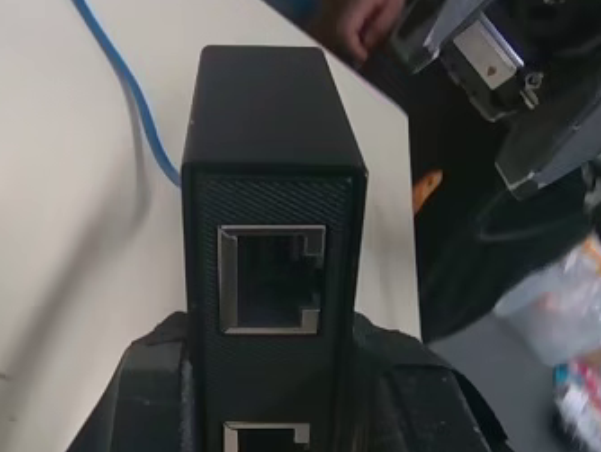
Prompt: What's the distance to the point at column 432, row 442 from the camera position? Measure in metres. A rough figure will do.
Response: 0.07 metres

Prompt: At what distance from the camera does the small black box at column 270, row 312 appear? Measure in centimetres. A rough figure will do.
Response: 8 centimetres

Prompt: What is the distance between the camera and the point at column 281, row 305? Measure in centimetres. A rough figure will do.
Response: 8 centimetres

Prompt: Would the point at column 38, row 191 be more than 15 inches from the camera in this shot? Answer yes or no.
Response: no

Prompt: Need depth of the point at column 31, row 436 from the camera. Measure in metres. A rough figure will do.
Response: 0.20 metres

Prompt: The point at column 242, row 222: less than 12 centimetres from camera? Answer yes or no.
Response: yes

